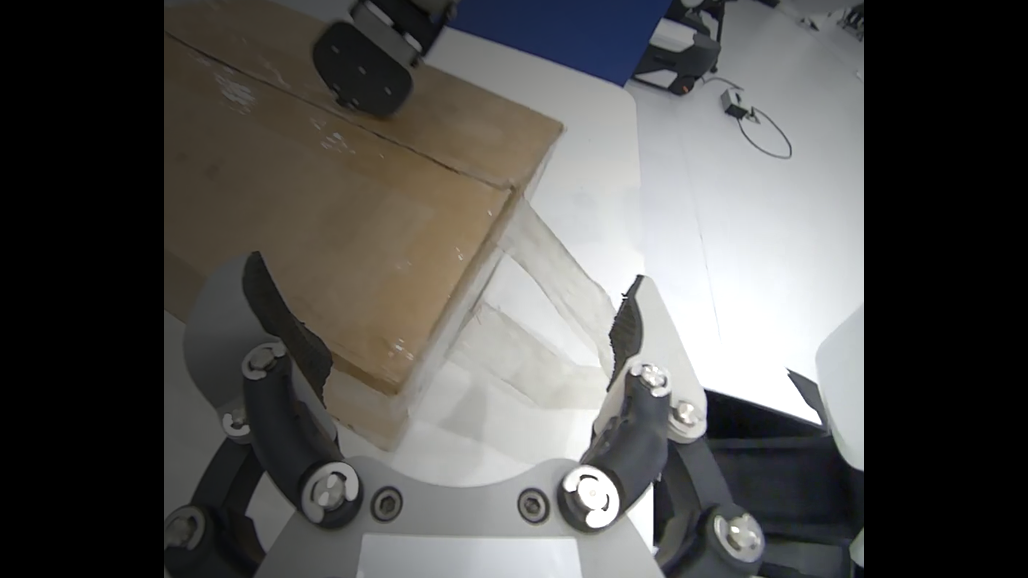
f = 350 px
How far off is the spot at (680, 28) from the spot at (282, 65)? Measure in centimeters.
275.0 cm.
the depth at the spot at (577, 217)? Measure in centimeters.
46.7 cm.
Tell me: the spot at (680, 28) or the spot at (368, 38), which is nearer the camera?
The spot at (368, 38).
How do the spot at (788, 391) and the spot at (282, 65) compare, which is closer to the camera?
The spot at (282, 65).
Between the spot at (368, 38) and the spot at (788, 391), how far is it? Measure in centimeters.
100.6 cm.
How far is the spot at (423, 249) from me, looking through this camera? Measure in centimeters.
16.3 cm.
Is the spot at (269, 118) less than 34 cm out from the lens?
Yes.
